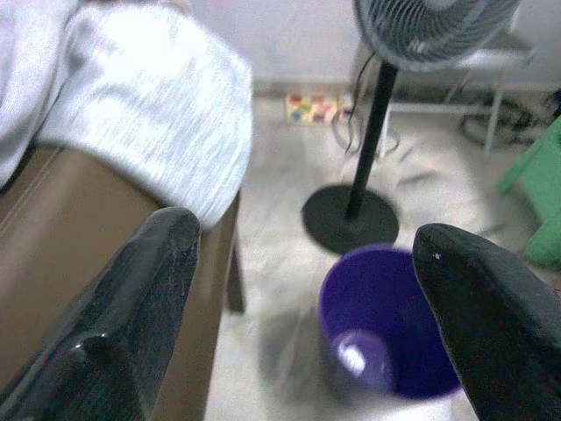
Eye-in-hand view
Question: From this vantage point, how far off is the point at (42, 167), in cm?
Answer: 17.6

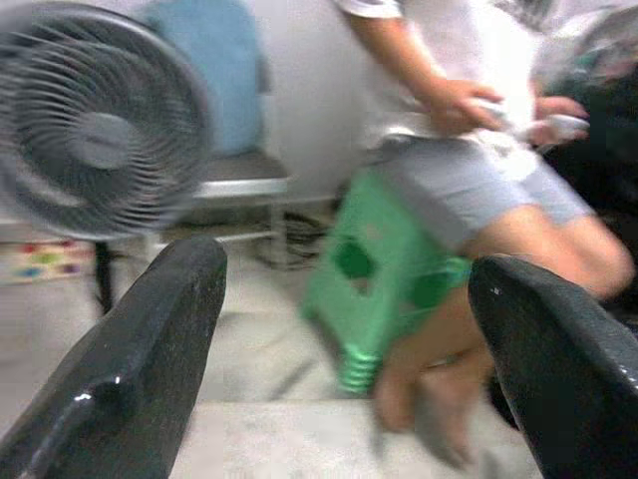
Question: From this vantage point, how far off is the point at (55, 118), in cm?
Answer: 46.7

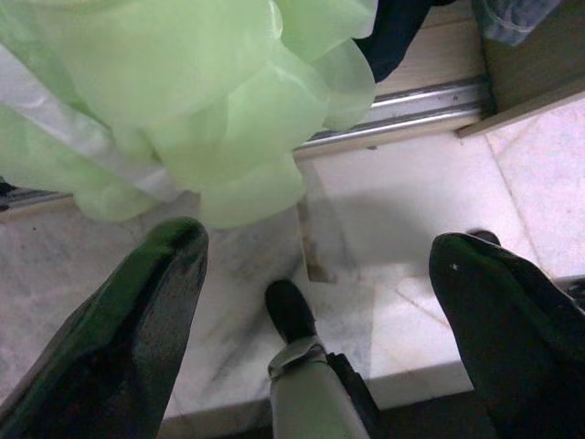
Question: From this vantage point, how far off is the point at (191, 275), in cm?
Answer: 8.9

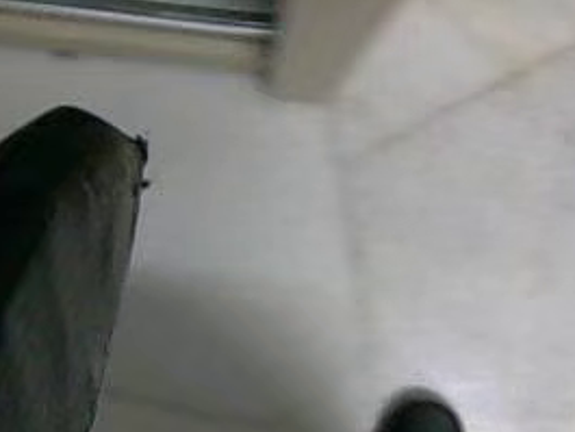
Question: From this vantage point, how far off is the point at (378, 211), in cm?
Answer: 66.8

